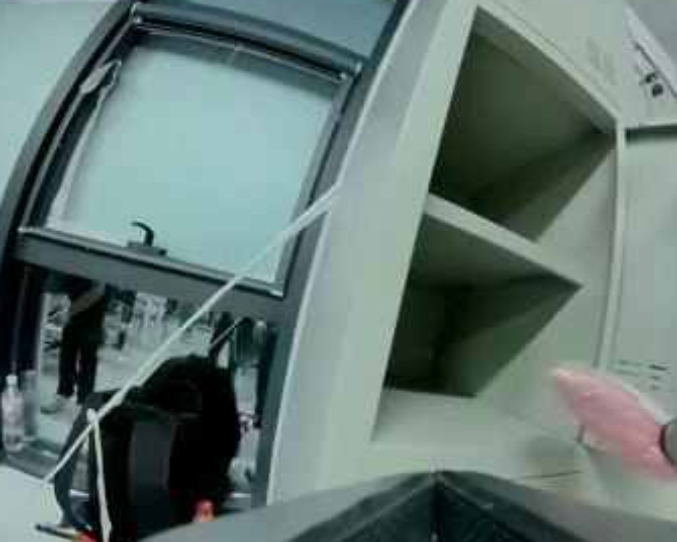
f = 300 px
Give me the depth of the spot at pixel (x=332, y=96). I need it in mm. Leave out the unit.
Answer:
1033
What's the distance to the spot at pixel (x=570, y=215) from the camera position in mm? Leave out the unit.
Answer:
358
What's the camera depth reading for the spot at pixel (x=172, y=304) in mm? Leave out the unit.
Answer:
901
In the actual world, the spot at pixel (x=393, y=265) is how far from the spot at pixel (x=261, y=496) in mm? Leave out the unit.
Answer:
1044
